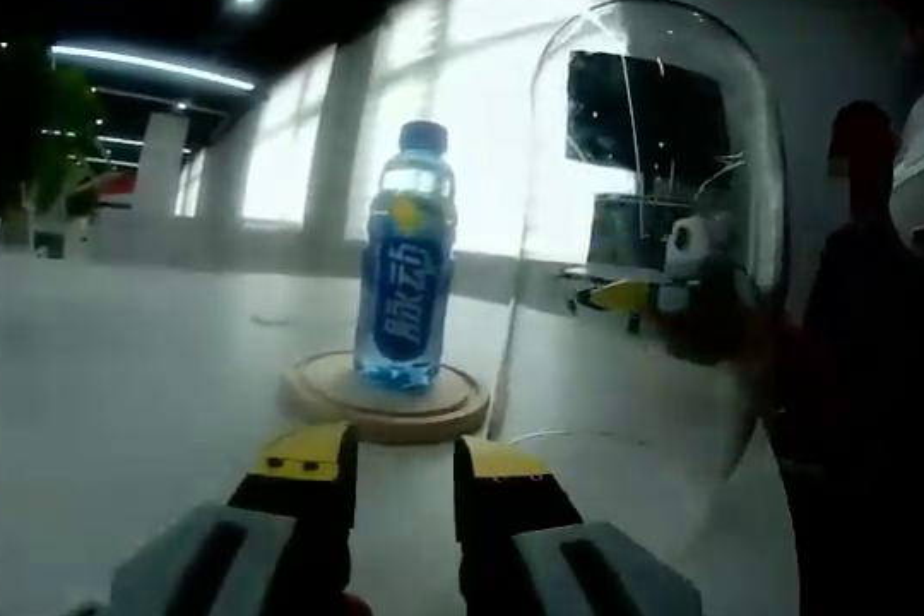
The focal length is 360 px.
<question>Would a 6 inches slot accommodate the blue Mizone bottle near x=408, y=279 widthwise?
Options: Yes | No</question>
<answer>Yes</answer>
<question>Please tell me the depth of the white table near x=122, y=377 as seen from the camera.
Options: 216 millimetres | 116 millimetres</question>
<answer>216 millimetres</answer>
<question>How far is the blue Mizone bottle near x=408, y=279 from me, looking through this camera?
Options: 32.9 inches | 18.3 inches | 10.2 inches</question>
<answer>10.2 inches</answer>
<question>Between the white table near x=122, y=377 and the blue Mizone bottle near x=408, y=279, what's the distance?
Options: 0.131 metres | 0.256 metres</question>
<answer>0.256 metres</answer>
